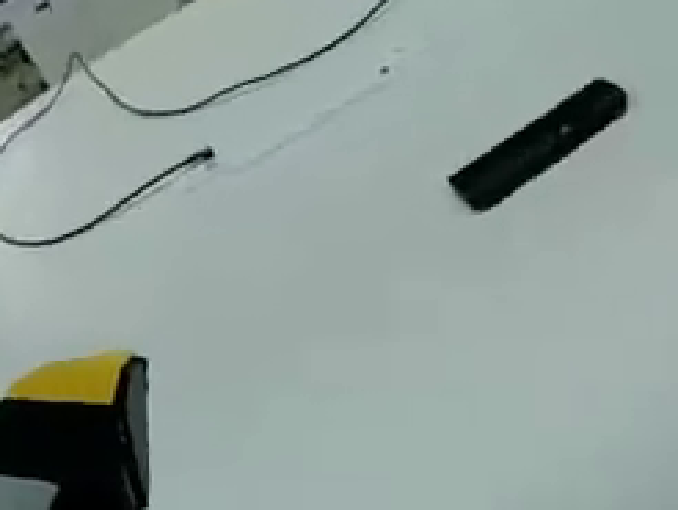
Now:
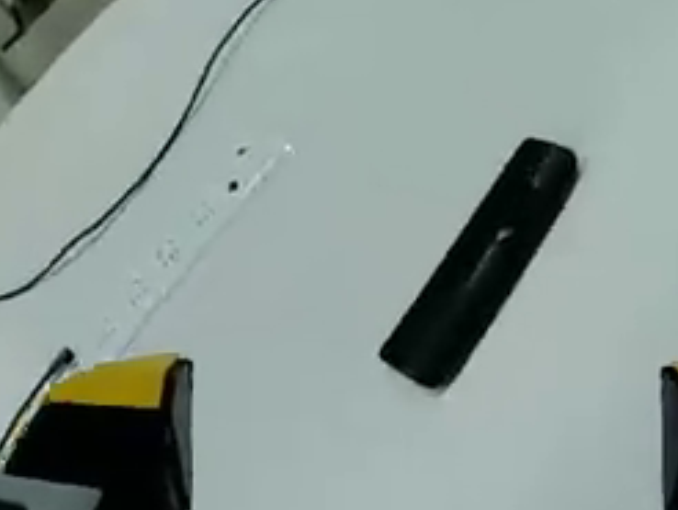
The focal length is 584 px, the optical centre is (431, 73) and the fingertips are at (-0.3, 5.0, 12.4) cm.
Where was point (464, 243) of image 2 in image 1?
[533, 129]
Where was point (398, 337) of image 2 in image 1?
[465, 173]
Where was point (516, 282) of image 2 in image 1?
[560, 162]
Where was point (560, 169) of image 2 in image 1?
[614, 103]
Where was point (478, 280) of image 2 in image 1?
[536, 153]
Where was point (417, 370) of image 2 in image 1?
[472, 196]
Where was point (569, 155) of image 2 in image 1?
[622, 95]
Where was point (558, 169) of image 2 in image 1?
[613, 102]
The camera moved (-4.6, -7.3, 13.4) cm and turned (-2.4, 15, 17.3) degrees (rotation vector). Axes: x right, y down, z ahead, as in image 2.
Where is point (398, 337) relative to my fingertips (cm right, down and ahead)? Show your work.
Same point in image 1: (465, 173)
Lens distortion: too large to triangulate
Depth by eye ~ 27.2 cm
Right of the camera ~ -1.7 cm
Down from the camera ~ 13.3 cm
Offset = (right, down, depth) - fingertips = (-1.7, 13.3, 27.2) - (-0.3, 5.0, 12.4) = (-1.4, 8.3, 14.8) cm
Would closing now pinch that exact spot? no
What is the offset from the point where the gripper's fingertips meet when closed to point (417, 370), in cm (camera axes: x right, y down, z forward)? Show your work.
Same point in image 1: (472, 196)
Lens distortion: too large to triangulate
Depth by eye ~ 25.6 cm
Right of the camera ~ -0.7 cm
Down from the camera ~ 14.4 cm
Offset = (right, down, depth) - fingertips = (-0.7, 14.4, 25.6) - (-0.3, 5.0, 12.4) = (-0.4, 9.4, 13.2) cm
Would closing now pinch that exact spot? no
